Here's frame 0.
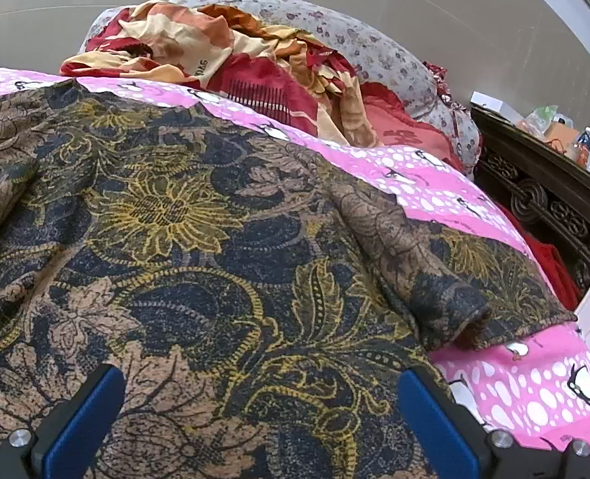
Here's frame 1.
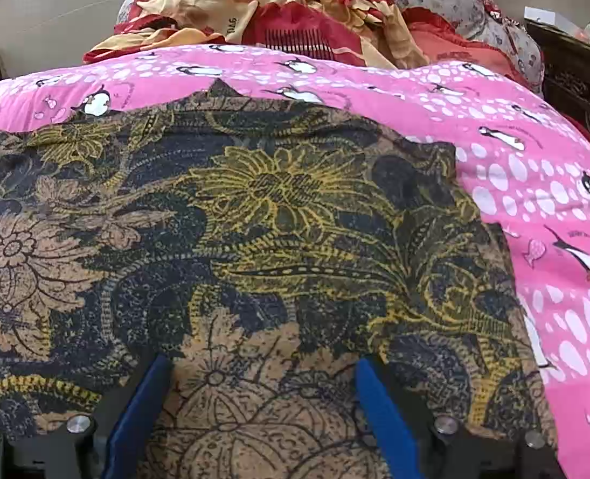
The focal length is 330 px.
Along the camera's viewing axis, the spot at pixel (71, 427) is 5.9 cm out.
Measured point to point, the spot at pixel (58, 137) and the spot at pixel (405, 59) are 73.2 cm apart.
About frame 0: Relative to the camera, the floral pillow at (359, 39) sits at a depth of 85.4 cm.
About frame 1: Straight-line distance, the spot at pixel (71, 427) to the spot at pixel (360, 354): 10.2 cm.
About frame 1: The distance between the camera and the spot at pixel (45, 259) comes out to 13.2 cm.
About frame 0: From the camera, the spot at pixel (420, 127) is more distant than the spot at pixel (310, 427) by 75.1 cm.
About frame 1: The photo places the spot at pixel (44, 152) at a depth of 20.6 cm.
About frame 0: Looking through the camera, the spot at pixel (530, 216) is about 93.5 cm away.
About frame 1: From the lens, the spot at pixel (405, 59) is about 67.1 cm away.
